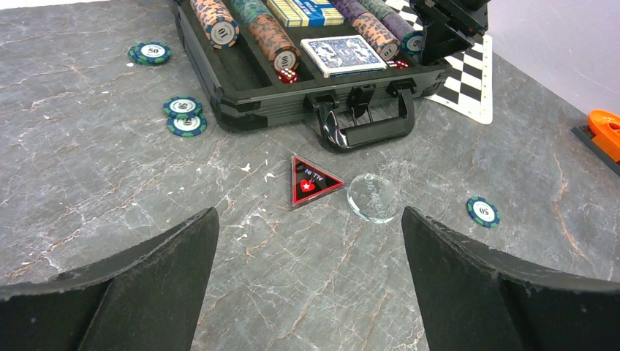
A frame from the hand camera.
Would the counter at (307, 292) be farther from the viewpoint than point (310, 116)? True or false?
False.
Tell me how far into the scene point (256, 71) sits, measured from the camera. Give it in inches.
14.2 inches.
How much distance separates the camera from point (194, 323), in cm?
11.9 centimetres.
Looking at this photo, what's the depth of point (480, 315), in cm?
8.1 centimetres.
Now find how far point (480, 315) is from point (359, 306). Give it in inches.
7.8 inches.
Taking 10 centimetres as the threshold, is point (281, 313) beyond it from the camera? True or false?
True.
